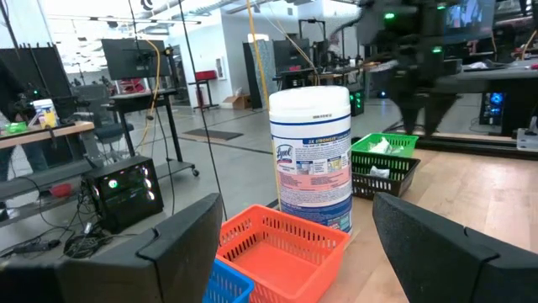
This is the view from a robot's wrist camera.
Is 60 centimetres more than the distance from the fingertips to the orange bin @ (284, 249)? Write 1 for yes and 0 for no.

1

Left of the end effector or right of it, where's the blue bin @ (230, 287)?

left

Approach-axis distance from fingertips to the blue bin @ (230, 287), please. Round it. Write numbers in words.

eleven centimetres

